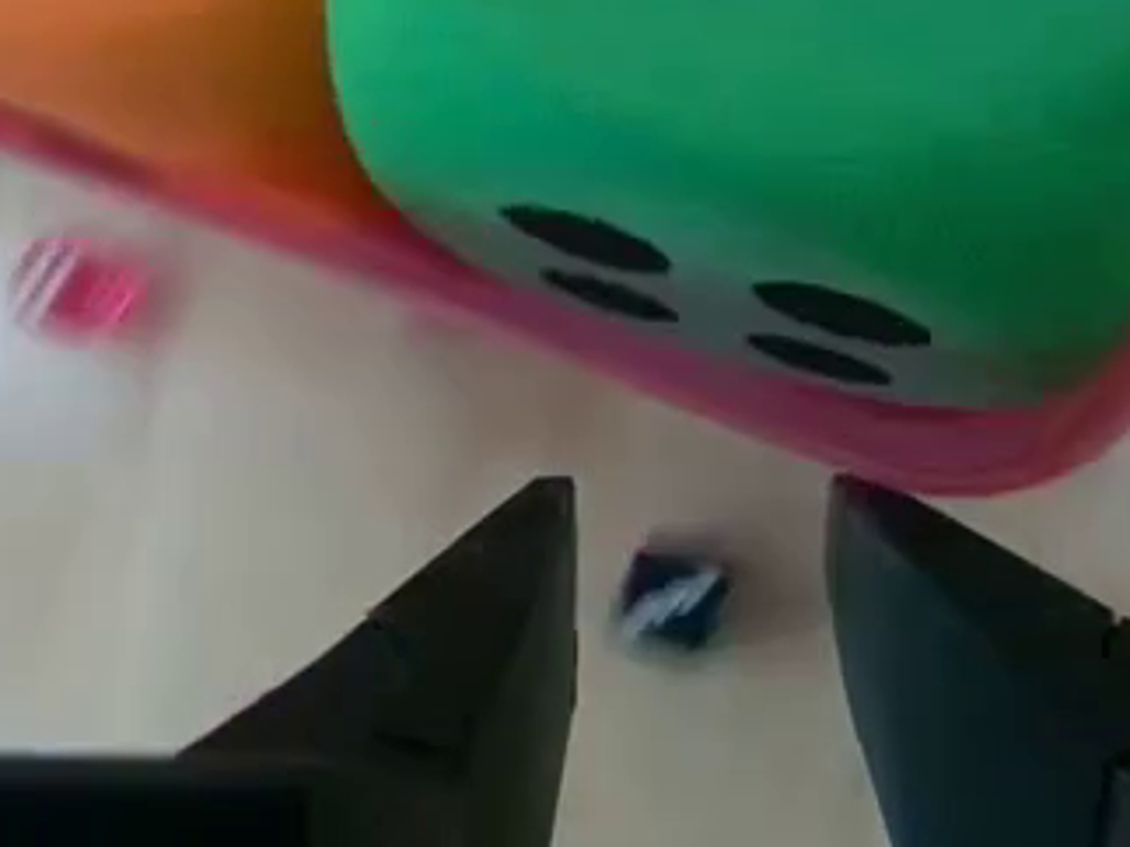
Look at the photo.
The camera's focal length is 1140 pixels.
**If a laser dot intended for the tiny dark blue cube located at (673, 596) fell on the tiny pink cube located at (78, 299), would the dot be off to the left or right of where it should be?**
left

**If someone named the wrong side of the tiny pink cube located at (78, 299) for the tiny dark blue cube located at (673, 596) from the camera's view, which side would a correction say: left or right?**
right

